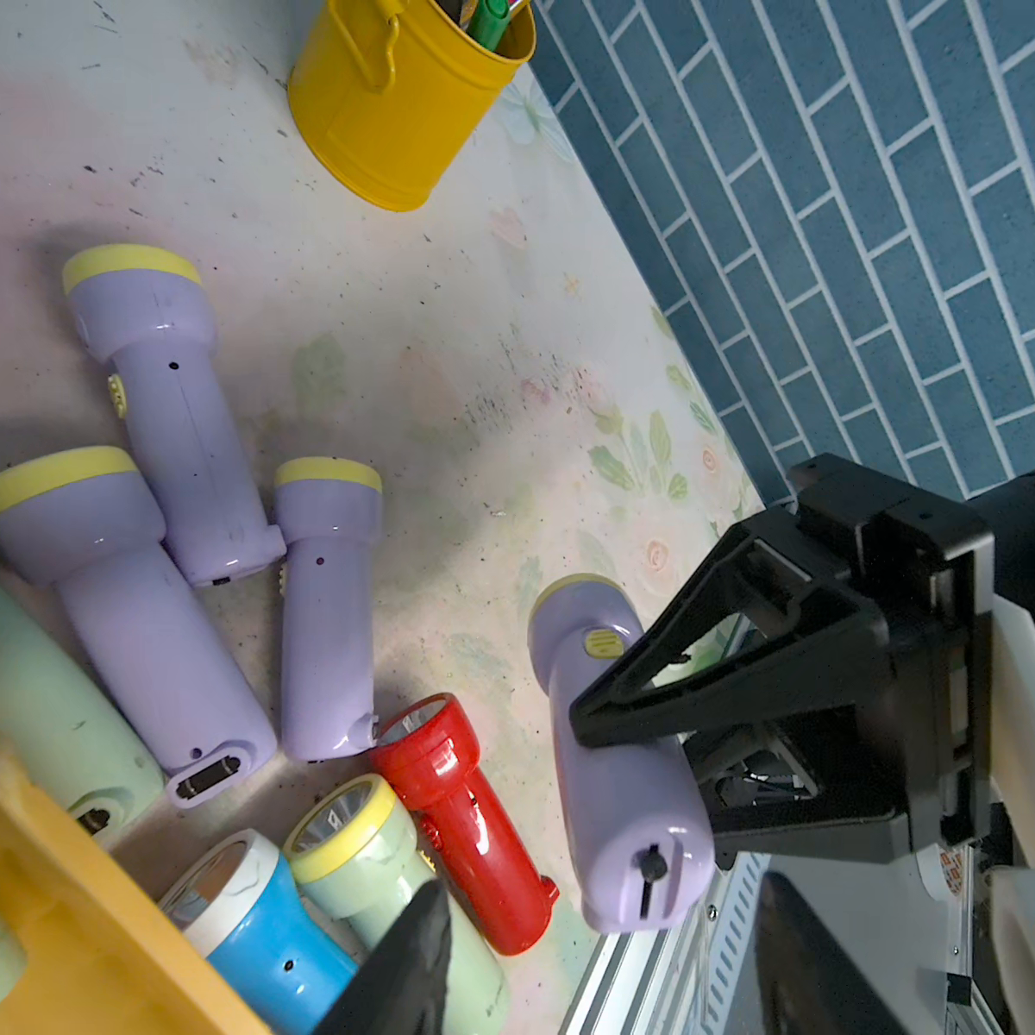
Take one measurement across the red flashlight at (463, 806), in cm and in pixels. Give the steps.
Physical size ≈ 12.2 cm
Edges: (402, 713), (544, 930)
Apparent size = √((544 − 402)² + (930 − 713)²) = 259 px
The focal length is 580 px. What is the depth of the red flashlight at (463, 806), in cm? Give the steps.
Distance from the camera = focal length × physical size ÷ apparent size = 580 × 12.2 ÷ 259 = 27.3 cm
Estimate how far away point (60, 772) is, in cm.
17.8
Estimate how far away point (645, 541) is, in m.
0.48
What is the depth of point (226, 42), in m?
0.32
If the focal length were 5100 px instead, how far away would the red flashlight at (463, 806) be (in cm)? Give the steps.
Distance from the camera = focal length × physical size ÷ apparent size = 5100 × 12.2 ÷ 259 = 240.2 cm
